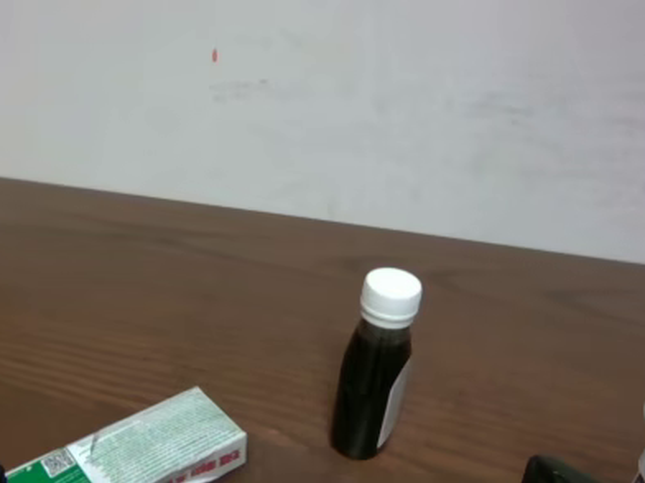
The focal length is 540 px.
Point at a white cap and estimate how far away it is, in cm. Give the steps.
Position in the image: (392, 286)
Opposite edges: (383, 327), (397, 270)
Span in the image = √((397 − 383)² + (327 − 270)²) = 59 px
Real span ≈ 3.1 cm
Distance = focal length × real span ÷ span in the image = 540 × 3.1 ÷ 59 = 28.4 cm
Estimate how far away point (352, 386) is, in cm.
29.7
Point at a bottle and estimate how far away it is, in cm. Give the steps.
Position in the image: (374, 370)
Opposite edges: (345, 357), (408, 370)
Span in the image = √((408 − 345)² + (370 − 357)²) = 64 px
Real span ≈ 3.4 cm
Distance = focal length × real span ÷ span in the image = 540 × 3.4 ÷ 64 = 28.7 cm
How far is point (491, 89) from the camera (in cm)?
50.8
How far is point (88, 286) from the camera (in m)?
0.474
